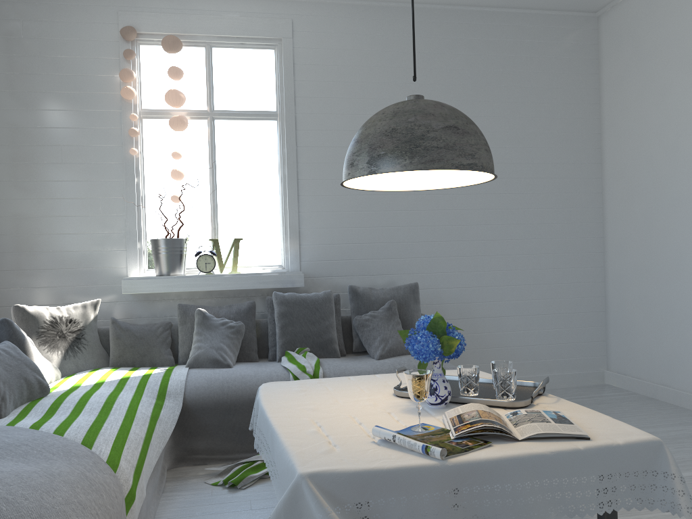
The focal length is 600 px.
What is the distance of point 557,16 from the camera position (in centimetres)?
588

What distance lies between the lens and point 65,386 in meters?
3.87

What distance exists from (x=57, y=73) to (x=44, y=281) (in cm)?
174

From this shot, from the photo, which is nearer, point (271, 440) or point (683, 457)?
point (271, 440)

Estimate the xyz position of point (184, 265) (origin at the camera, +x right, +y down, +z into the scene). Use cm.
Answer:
(-136, -4, 506)

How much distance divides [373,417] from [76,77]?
14.1 ft

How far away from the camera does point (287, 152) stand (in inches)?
211

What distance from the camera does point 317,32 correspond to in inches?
214

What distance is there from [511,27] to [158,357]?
4.44m

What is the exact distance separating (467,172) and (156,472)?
2.34 meters

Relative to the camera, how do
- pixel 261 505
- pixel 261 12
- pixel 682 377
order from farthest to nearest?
pixel 261 12
pixel 682 377
pixel 261 505

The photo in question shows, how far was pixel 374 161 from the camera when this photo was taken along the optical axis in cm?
210

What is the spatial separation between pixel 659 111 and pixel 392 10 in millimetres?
2528

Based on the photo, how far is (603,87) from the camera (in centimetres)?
589

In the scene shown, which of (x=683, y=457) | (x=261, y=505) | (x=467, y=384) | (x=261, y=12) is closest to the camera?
(x=467, y=384)

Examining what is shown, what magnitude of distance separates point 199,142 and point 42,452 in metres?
3.39

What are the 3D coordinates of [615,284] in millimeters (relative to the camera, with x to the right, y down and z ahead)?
(2616, 141, 5821)

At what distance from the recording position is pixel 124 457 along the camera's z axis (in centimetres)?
269

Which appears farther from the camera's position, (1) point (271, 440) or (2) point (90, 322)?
(2) point (90, 322)

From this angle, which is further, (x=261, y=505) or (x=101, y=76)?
(x=101, y=76)

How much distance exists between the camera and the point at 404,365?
14.4 feet

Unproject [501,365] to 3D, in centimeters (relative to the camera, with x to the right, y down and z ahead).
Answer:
(66, 40, 252)

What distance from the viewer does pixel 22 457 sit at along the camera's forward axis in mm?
2433
